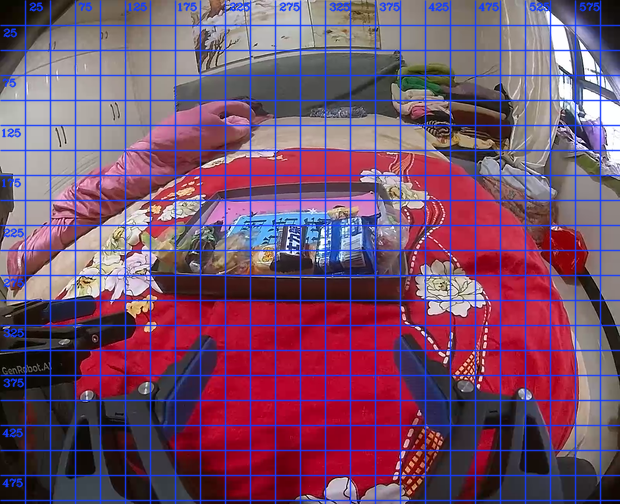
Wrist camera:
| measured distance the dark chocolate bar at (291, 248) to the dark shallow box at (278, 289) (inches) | 1.7 |
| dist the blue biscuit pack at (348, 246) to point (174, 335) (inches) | 7.9 |
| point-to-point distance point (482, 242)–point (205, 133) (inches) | 36.2 |
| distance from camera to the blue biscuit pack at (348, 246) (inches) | 8.4 |
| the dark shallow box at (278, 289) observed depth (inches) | 9.2 |
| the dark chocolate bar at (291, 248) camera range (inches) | 9.2 |
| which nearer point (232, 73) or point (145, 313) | point (145, 313) |
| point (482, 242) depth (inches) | 10.3 |
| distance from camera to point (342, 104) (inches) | 64.0 |
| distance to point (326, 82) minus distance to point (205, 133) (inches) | 32.2 |
